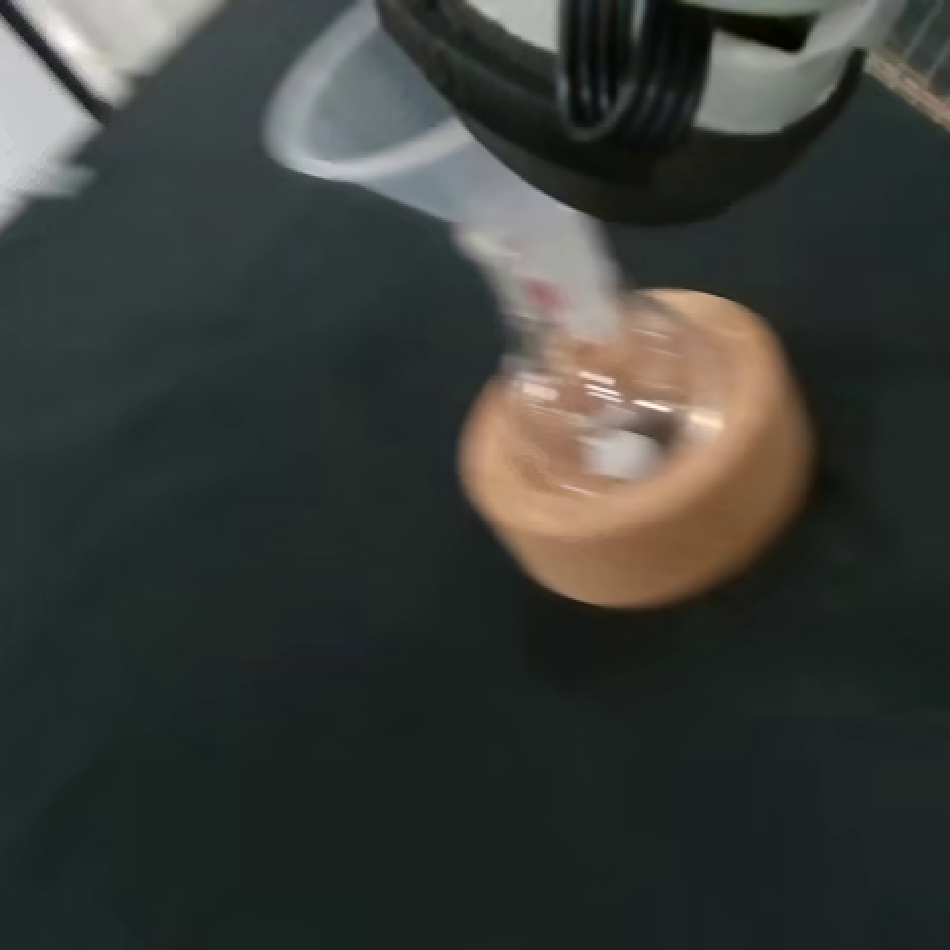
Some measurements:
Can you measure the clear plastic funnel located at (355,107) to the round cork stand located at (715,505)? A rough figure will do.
112 mm
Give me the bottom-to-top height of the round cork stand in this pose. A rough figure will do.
31 mm
